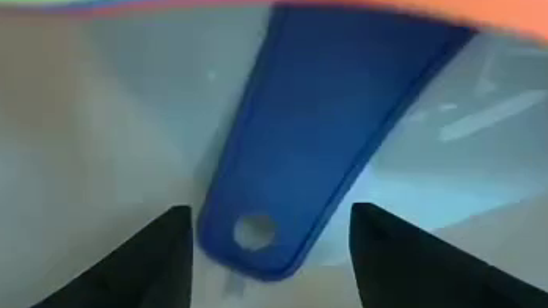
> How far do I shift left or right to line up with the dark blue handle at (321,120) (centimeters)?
1.3 centimeters right
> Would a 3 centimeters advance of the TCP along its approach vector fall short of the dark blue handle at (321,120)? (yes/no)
no
